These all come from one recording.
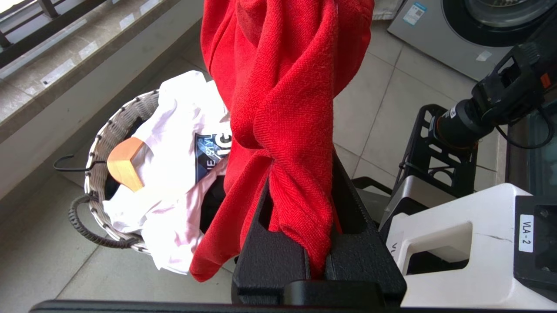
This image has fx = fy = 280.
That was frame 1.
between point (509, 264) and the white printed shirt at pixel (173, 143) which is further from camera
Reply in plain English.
The white printed shirt at pixel (173, 143) is further.
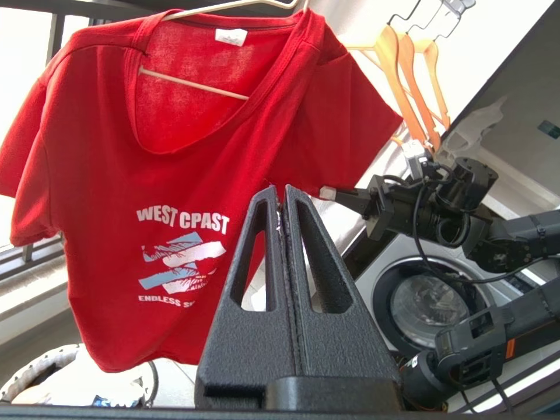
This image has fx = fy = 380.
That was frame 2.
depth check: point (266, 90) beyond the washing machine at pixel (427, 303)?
no
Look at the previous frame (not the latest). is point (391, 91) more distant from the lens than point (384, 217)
yes
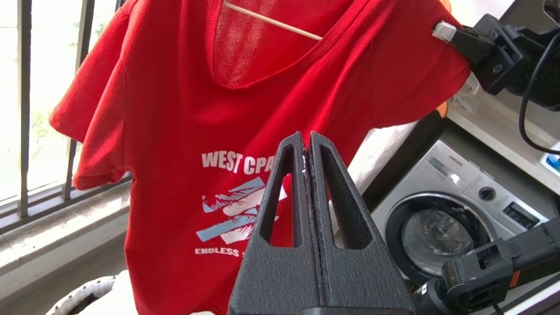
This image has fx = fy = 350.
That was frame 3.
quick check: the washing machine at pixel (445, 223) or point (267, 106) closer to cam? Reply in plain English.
Point (267, 106).
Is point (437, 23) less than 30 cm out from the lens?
no
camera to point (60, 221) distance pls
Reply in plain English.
Its depth is about 109.9 cm.
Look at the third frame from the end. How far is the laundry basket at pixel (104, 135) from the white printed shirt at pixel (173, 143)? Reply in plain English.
I'd say 14.1 cm.
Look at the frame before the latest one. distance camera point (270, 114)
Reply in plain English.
Roughly 42.4 cm from the viewpoint.
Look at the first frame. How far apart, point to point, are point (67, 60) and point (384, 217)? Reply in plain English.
approx 83.4 cm
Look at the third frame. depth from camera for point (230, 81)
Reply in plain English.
Approximately 37.3 cm.
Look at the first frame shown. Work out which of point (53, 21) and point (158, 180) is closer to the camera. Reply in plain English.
Point (158, 180) is closer to the camera.
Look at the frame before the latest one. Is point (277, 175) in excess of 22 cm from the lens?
yes
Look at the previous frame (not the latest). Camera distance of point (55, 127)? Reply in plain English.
39.1 cm or so.
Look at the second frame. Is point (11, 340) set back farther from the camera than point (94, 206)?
yes
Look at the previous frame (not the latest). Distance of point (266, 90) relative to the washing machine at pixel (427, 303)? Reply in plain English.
132.4 cm
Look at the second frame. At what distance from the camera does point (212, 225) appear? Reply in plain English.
Its depth is about 48.5 cm.
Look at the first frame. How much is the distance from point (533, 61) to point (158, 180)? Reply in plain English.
Approximately 64.8 cm.
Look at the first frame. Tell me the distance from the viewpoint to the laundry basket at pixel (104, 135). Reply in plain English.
58.3 cm, roughly.
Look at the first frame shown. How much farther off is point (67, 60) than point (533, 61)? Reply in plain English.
It's 30.9 cm farther away.
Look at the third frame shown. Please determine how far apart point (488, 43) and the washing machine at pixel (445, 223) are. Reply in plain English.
I get 118.0 cm.
